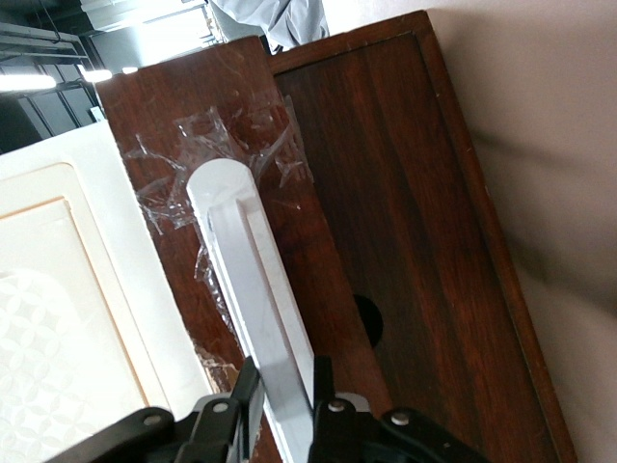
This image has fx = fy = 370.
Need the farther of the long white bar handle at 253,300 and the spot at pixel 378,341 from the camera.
spot at pixel 378,341
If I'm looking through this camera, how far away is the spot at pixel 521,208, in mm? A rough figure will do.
217
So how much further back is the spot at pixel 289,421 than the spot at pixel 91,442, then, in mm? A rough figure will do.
46
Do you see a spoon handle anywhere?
nope
